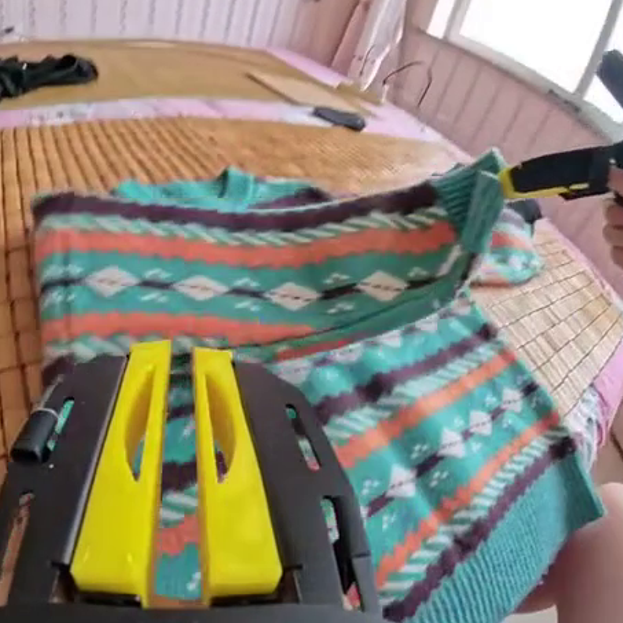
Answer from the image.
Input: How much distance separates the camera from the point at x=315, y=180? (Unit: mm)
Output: approximately 778 mm
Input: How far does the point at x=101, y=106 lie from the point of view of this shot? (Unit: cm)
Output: approximately 76.6 cm
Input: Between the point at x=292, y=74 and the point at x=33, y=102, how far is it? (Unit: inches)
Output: approximately 46.5 in
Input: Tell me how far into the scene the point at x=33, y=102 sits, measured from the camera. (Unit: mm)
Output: approximately 703 mm
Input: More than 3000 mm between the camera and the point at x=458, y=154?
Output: nope
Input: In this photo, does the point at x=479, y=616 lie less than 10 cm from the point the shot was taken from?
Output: nope
